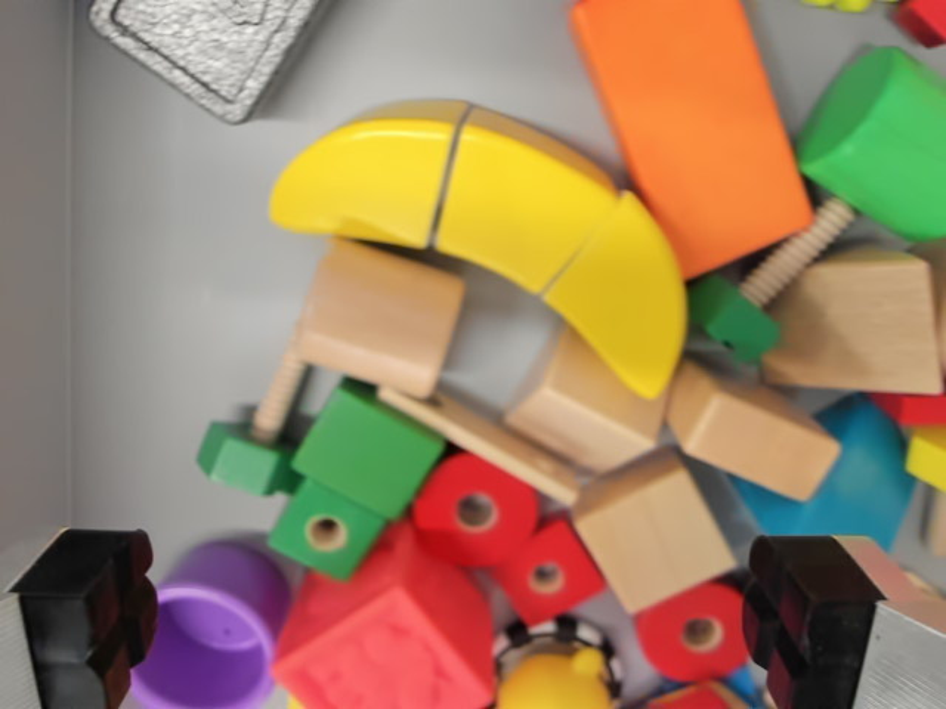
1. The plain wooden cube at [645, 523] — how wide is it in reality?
Something like 1.7 in.
